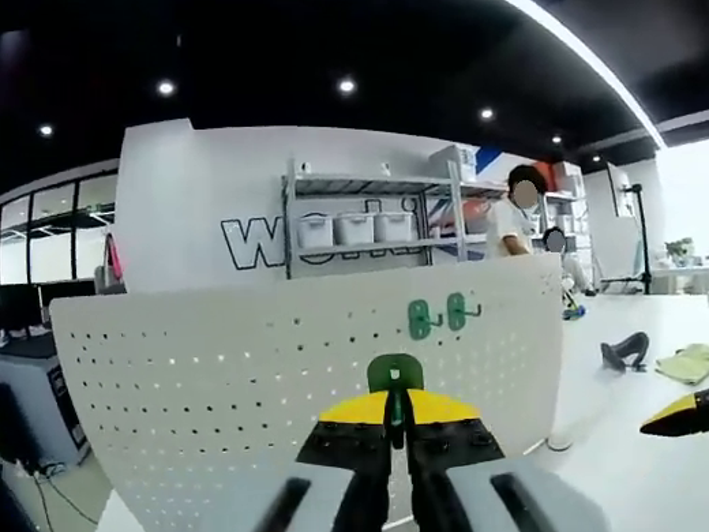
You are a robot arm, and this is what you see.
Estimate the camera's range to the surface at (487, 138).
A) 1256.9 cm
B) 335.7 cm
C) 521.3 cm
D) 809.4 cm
B)

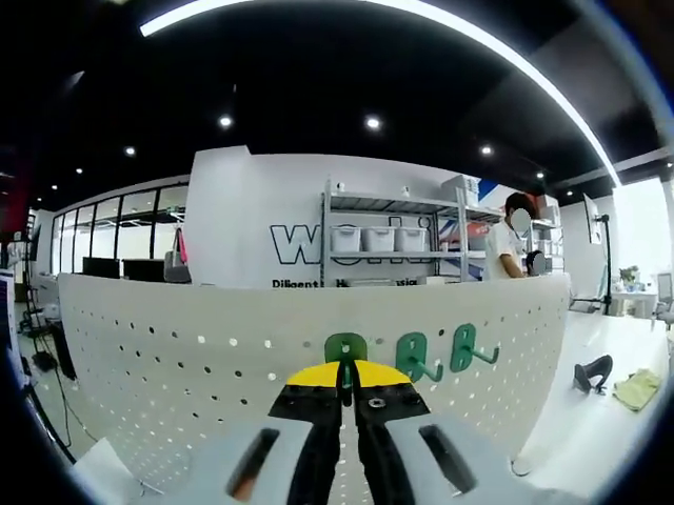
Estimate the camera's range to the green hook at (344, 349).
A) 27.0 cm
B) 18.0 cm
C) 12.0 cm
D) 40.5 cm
C)

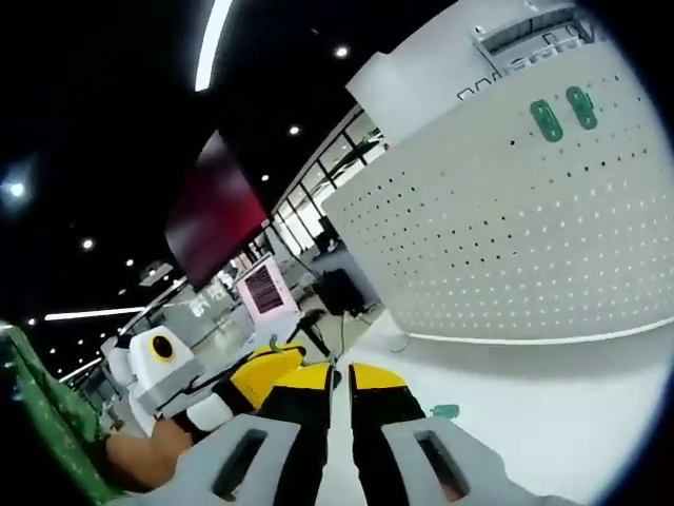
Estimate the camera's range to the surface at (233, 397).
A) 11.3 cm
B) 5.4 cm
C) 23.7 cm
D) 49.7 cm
A)

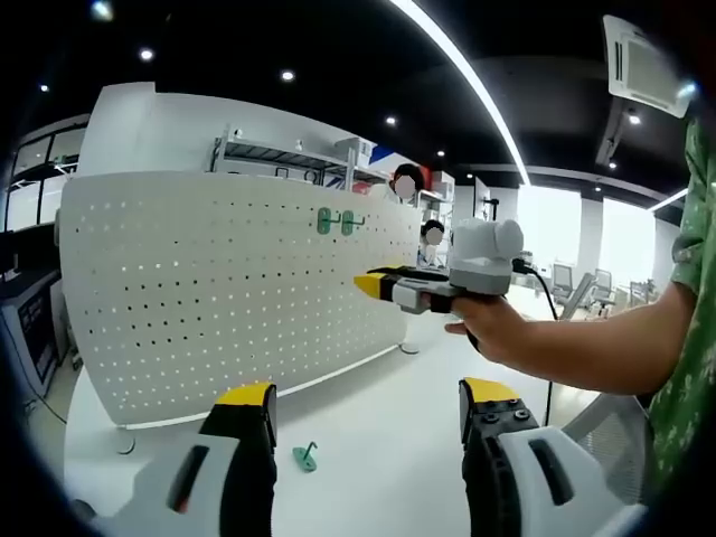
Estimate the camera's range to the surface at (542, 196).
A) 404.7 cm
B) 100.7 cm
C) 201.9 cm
A)

